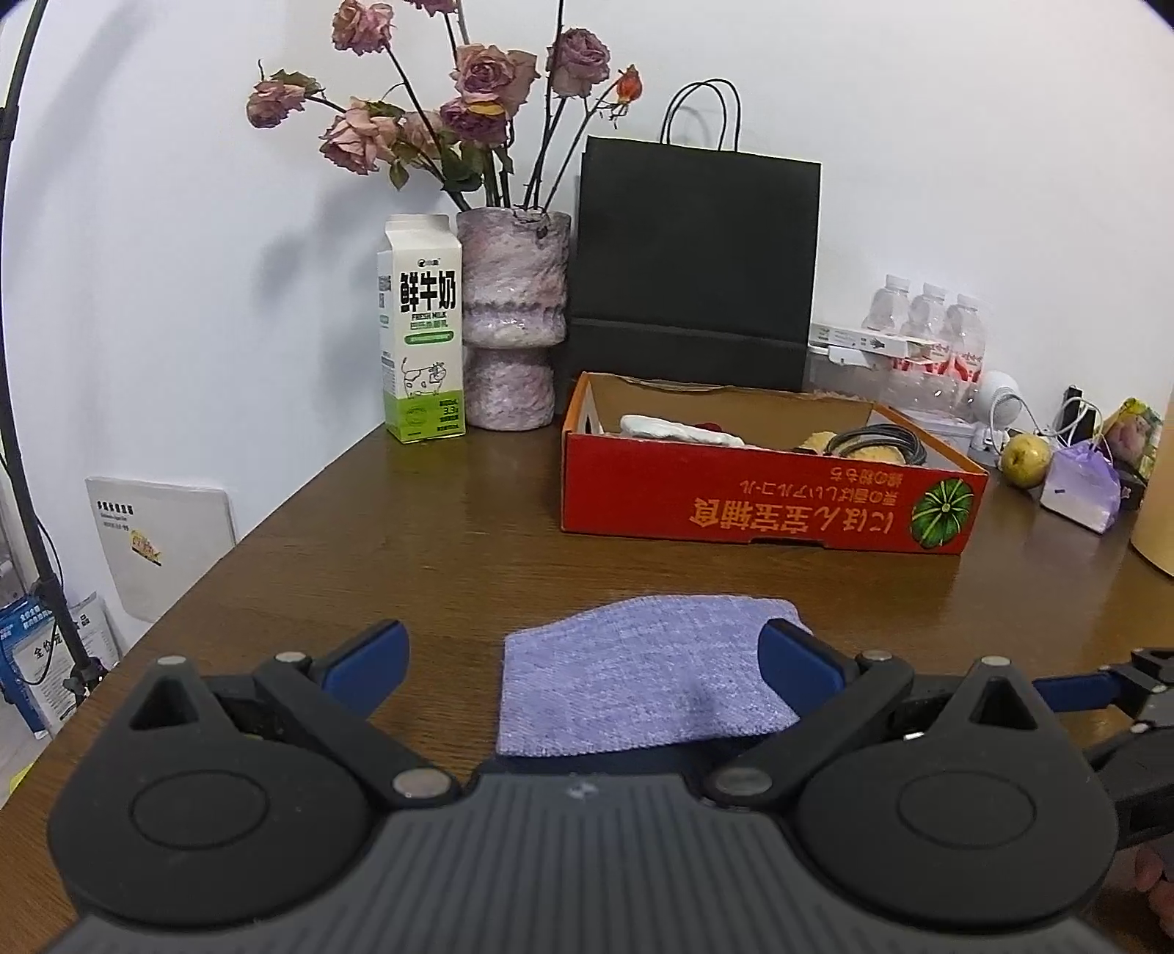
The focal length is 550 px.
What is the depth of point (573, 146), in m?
0.563
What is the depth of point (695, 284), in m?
0.529
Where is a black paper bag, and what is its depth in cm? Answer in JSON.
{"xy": [695, 260], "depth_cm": 52.0}
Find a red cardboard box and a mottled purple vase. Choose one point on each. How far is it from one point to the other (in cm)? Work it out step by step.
Red cardboard box: at (621, 485), depth ≈ 35.7 cm
Mottled purple vase: at (515, 249), depth ≈ 50.8 cm
Gap in the image plane ≈ 25.4 cm
Depth gap = 50.8 − 35.7 = 15.1 cm
Straight-line distance = √(gap in the image plane² + depth gap²) = √(25.4² + 15.1²) = 29.5 cm
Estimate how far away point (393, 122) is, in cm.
40.0
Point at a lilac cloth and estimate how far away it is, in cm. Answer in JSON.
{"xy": [650, 671], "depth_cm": 20.0}
